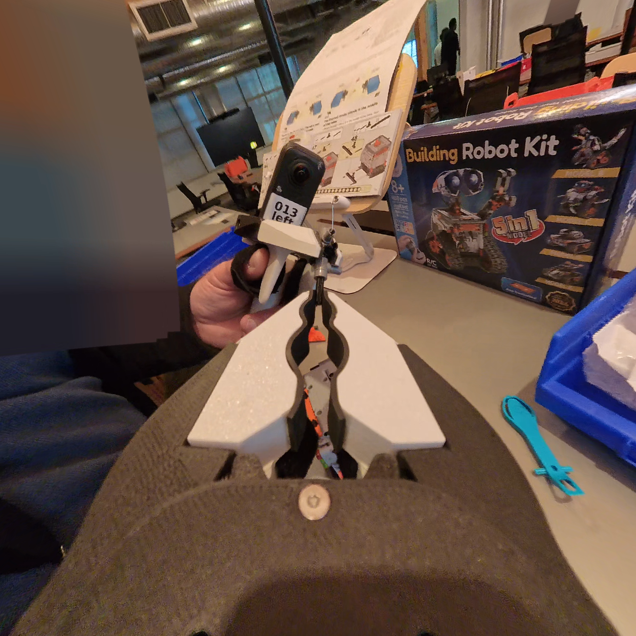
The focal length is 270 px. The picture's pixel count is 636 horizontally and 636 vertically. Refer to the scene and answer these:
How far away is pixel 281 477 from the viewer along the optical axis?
0.965ft

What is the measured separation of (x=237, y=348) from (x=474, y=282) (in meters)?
0.46

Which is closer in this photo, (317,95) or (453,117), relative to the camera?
(317,95)

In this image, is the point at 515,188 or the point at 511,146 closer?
the point at 511,146

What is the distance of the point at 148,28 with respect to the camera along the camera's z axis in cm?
329.3

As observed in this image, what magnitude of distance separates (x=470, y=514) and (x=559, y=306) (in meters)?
0.42

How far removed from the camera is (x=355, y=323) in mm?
105

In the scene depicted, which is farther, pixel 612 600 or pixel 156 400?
pixel 156 400

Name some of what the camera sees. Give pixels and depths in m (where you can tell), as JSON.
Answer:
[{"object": "worktop", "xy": [430, 330], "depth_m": 0.400}, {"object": "blue bin", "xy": [567, 389]}, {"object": "dark blue kit box", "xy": [509, 206], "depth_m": 0.325}, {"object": "wooden stand", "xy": [400, 106], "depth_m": 0.396}, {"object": "black rod", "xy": [320, 287], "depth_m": 0.138}]

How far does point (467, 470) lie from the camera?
0.06 metres

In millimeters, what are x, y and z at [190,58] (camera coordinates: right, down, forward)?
(-2171, -4418, 4536)

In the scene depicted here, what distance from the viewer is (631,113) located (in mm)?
209

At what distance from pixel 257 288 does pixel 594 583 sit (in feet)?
1.03

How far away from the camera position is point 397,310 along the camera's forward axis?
45.5 cm

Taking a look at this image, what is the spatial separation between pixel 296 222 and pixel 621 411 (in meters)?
0.36

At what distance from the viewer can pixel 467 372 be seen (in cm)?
32.9

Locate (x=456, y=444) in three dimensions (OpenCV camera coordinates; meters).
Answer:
(0.033, 0.030, 0.064)

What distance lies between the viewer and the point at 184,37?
157.48 inches
